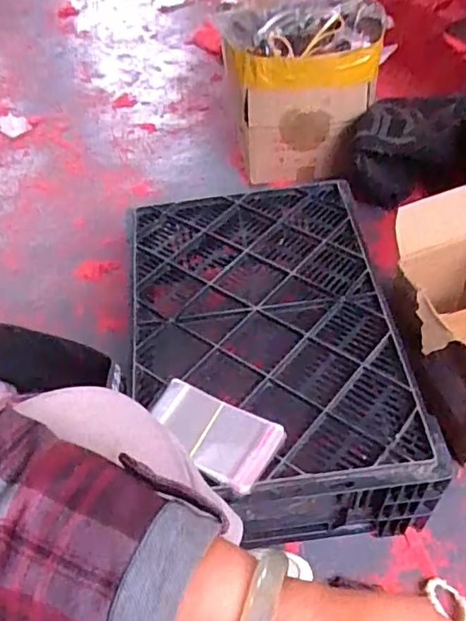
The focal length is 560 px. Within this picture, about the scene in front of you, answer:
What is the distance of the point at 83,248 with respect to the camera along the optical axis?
1257 millimetres

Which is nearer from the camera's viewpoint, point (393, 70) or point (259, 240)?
point (259, 240)

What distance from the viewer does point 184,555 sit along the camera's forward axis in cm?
24.5

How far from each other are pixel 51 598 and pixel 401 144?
1.087 meters

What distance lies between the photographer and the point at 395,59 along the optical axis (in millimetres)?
1489

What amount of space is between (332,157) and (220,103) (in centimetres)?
43.8

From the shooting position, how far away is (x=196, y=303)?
2.782 ft

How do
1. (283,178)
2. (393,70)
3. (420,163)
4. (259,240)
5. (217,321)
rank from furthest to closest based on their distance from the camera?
(393,70), (283,178), (420,163), (259,240), (217,321)

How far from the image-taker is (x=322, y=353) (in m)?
0.769

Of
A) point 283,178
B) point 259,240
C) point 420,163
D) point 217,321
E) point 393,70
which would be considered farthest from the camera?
point 393,70

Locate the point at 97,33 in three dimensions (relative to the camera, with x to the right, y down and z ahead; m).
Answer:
(-0.452, -0.915, 2.033)

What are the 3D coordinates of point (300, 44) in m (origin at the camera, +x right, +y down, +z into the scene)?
(0.139, -0.532, 1.216)

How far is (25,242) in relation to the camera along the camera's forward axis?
4.314ft

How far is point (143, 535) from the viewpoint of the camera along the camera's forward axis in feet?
0.820

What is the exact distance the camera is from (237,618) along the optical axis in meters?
0.230

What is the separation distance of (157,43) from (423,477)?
5.866 feet

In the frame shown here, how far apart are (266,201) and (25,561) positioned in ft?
2.694

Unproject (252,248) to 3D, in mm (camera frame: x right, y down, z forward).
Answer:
(34, -99, 950)

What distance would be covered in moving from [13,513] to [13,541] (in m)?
0.013

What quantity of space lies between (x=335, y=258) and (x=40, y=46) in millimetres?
1920

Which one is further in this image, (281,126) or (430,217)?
(281,126)

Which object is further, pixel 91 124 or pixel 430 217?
pixel 91 124

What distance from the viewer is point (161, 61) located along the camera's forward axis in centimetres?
190.4
